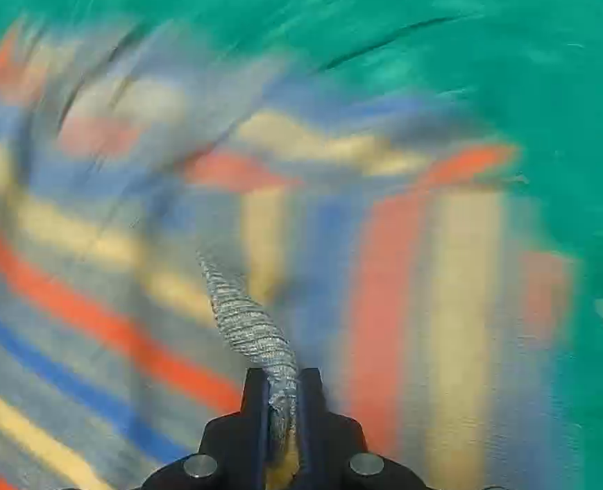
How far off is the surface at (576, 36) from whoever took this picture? around 26.6 cm
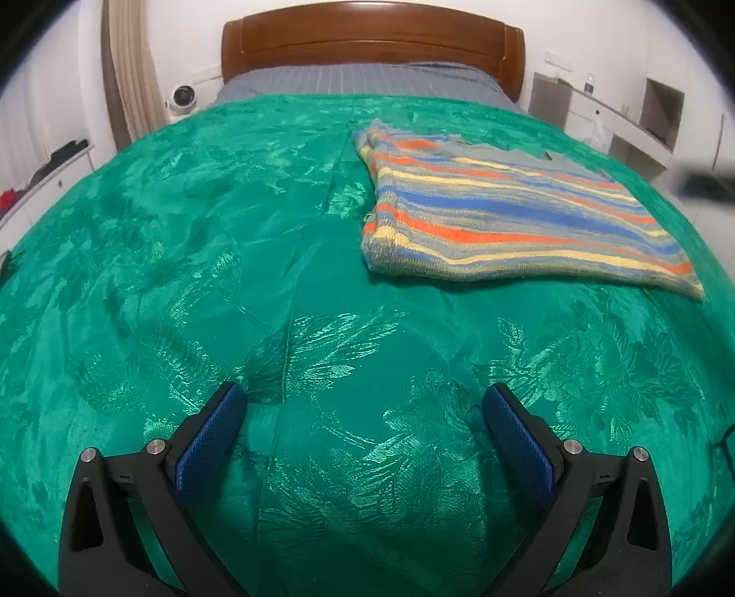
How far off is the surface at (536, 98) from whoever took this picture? around 125.2 cm
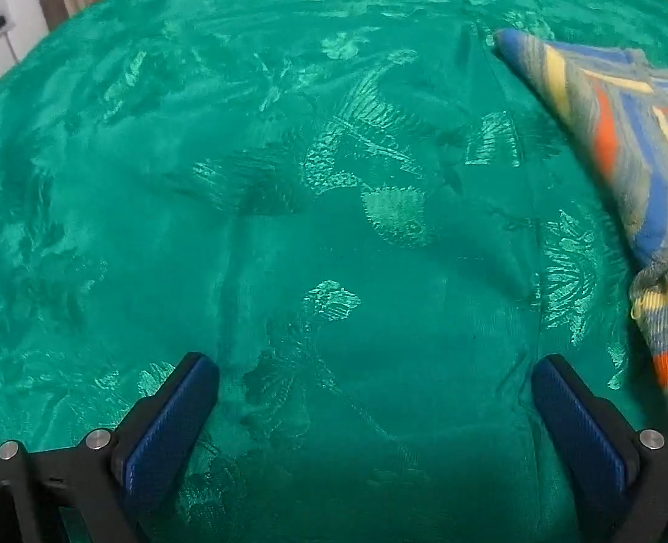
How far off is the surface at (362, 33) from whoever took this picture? around 19.1 cm
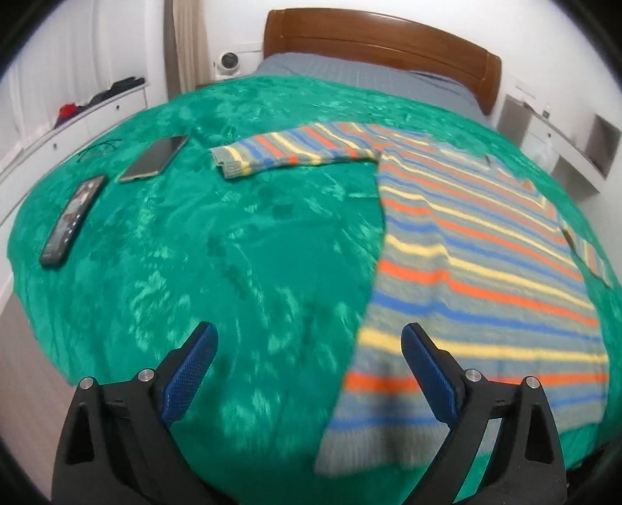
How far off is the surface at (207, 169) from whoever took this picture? around 25.9 cm
